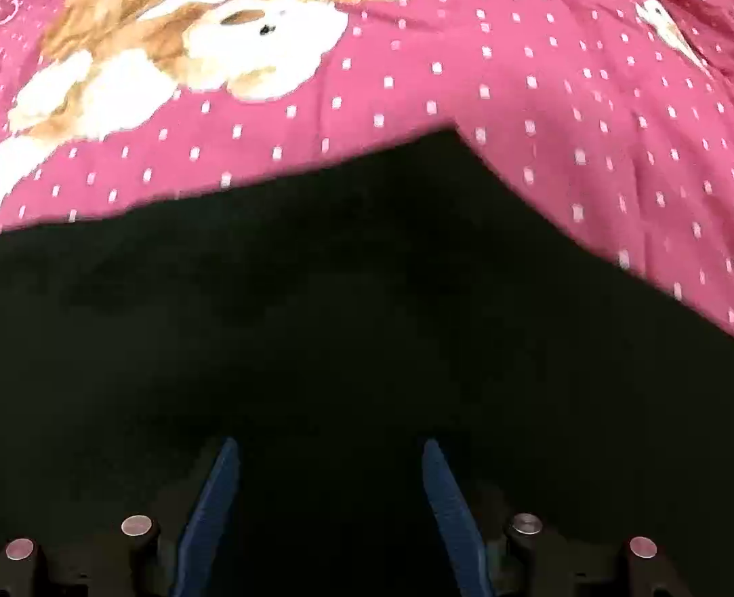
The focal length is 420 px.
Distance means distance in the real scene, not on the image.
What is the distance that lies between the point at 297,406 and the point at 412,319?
0.038m

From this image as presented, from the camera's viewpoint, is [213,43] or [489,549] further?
[213,43]

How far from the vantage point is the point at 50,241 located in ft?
0.421

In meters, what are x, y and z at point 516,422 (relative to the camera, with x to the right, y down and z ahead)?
(0.040, 0.032, 0.103)

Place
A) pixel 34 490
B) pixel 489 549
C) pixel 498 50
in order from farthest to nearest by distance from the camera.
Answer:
pixel 498 50, pixel 34 490, pixel 489 549

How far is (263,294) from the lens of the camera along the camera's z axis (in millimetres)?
117

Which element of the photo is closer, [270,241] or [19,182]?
[270,241]

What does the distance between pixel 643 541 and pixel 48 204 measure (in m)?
0.237

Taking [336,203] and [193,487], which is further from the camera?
[336,203]

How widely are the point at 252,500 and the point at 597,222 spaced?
13.9cm

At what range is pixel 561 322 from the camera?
0.106 meters

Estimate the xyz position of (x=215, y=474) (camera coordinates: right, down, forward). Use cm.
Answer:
(-3.6, 4.2, 8.9)

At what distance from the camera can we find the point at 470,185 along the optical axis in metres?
0.109

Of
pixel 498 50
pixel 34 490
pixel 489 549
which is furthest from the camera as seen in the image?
pixel 498 50

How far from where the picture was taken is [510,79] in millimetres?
142

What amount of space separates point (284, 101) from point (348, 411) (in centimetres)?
11.6

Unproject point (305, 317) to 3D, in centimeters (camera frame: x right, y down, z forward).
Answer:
(-1.7, 0.5, 11.4)

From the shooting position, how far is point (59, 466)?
0.105 metres

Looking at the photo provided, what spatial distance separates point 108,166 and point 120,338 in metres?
0.082

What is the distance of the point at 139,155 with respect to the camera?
14.7 cm

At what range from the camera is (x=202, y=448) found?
0.320 feet

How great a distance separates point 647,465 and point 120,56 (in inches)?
11.16

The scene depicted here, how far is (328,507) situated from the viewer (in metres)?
0.100
